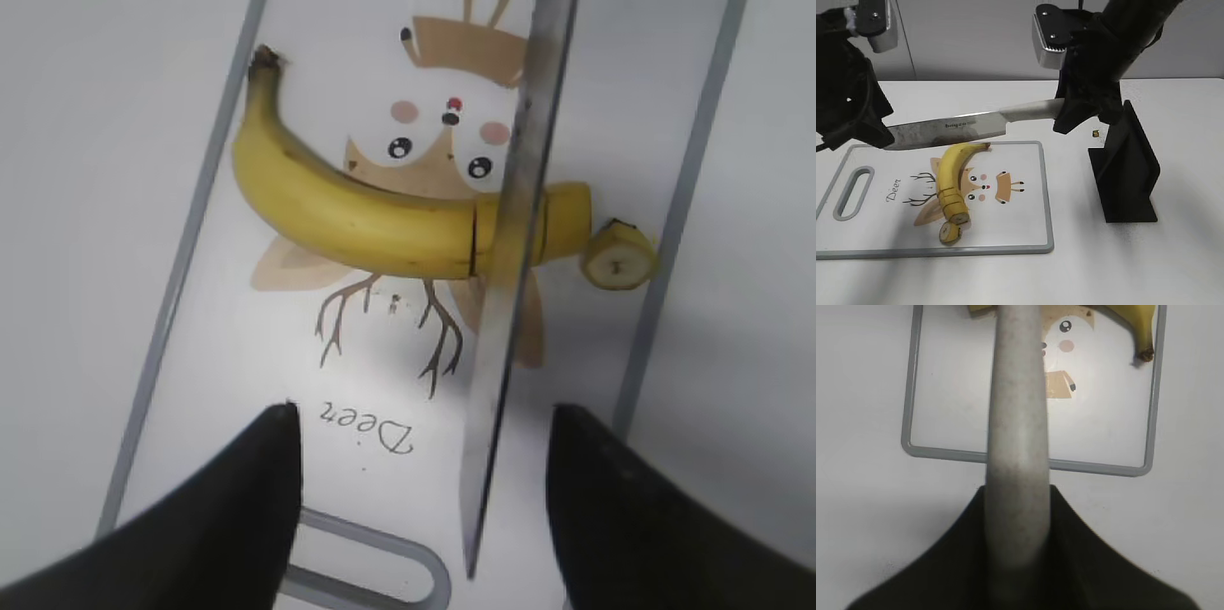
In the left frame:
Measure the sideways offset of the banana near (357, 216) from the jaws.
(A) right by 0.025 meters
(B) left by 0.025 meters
B
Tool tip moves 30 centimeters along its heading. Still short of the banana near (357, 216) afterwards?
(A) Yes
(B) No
B
